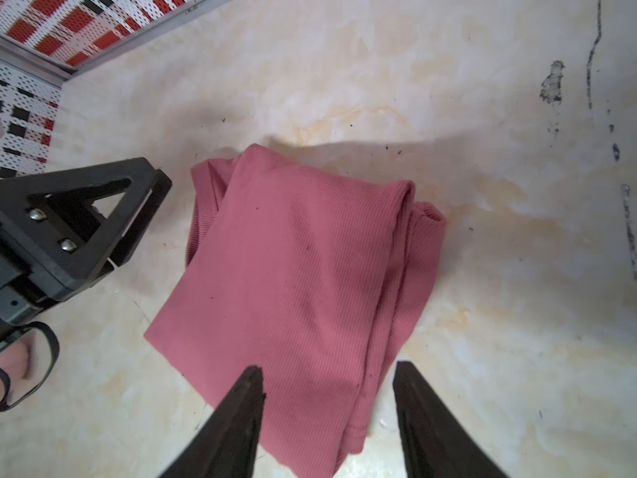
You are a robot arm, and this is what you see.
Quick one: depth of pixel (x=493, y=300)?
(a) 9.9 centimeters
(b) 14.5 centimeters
b
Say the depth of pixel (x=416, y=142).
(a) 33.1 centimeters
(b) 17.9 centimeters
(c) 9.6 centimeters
b
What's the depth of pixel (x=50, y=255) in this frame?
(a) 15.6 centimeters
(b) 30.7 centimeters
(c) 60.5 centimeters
a
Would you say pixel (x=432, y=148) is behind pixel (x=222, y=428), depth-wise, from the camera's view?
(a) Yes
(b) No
a
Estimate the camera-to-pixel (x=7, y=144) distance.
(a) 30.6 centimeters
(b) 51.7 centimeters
b
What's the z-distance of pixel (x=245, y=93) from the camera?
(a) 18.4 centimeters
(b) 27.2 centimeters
b
